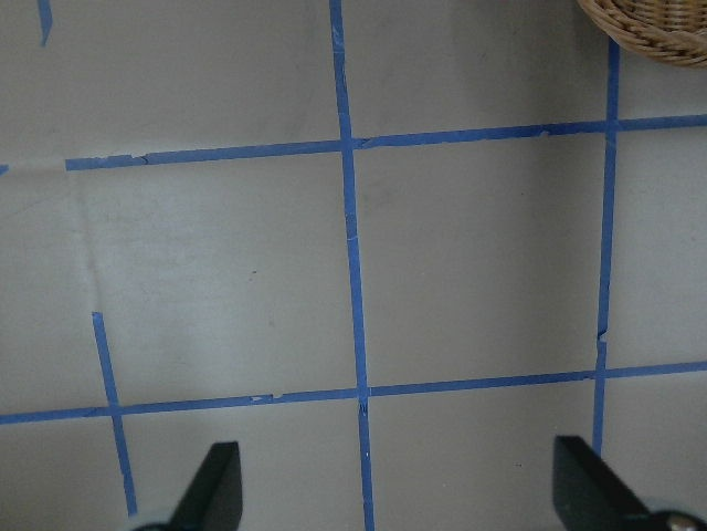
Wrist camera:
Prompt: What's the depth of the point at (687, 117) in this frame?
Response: 45.8 cm

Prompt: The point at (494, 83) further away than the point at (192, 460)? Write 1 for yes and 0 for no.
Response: 0

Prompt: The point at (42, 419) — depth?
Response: 50.9 cm

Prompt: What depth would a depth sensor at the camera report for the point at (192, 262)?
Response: 47.7 cm

